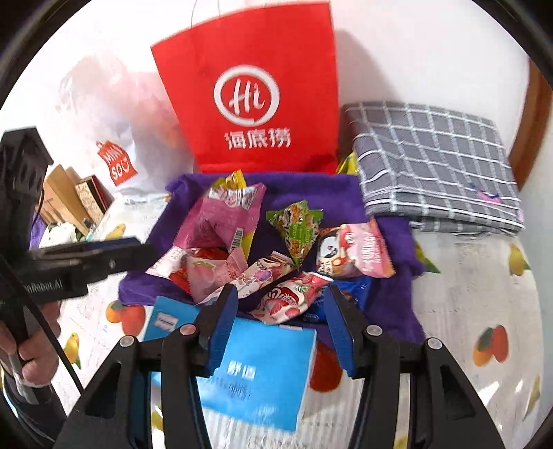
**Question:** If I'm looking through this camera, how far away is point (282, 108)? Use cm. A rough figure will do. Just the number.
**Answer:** 23

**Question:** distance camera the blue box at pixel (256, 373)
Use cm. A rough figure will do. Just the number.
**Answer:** 13

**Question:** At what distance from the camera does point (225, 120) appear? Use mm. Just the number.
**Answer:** 252

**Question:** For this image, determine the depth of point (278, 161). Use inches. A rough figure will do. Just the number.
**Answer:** 12

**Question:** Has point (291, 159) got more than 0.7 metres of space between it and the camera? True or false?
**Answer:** False.

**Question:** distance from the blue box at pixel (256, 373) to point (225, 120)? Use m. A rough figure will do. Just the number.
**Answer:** 0.29

